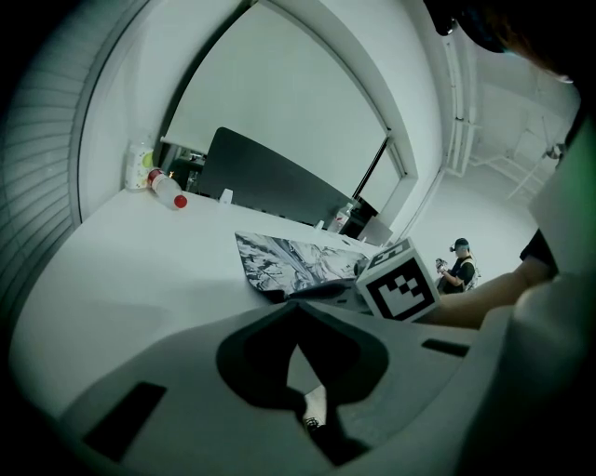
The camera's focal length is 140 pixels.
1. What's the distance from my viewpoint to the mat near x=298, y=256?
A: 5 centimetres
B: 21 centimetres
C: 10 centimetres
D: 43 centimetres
D
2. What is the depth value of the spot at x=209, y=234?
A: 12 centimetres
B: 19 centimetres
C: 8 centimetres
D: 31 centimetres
D
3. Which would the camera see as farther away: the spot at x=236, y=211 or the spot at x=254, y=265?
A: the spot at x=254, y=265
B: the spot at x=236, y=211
B
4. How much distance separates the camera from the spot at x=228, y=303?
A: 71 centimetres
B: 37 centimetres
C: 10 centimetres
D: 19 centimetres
D
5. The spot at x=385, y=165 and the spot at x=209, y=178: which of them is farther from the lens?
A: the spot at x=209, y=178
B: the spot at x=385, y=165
B
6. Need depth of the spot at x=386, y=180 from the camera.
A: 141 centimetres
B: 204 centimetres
A
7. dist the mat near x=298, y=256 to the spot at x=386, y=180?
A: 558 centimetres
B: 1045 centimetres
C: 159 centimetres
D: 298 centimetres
C
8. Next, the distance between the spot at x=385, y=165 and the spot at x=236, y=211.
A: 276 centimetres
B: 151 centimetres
B
